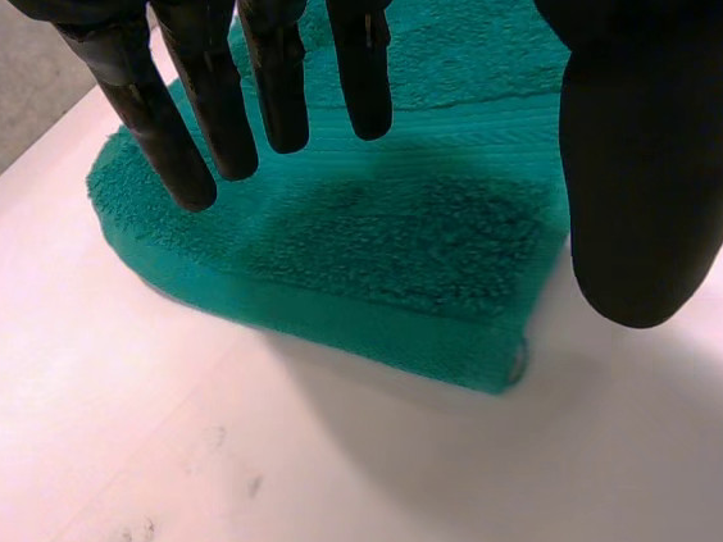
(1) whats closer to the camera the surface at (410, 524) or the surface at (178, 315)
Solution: the surface at (410, 524)
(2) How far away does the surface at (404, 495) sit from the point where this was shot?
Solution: approximately 0.117m
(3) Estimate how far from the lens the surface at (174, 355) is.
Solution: approximately 0.191m
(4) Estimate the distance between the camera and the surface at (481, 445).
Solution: approximately 0.116m
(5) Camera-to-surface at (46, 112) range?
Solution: approximately 0.569m
